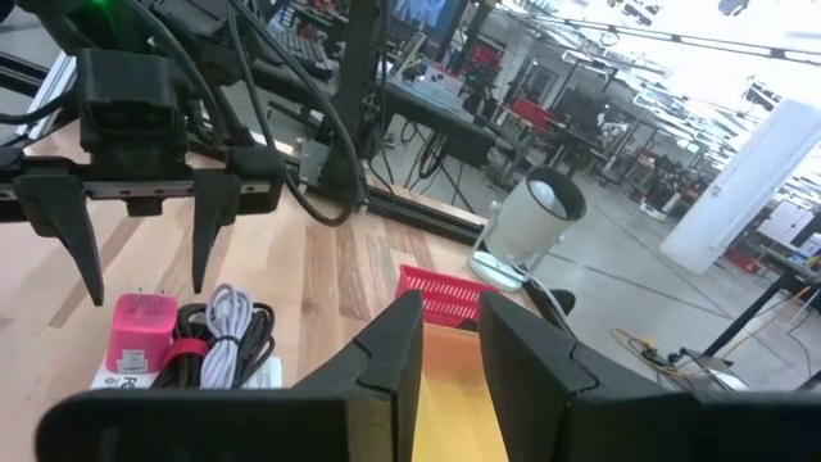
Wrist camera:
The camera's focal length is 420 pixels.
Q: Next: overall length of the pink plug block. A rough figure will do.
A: 2 inches
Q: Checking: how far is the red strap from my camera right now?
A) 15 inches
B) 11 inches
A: B
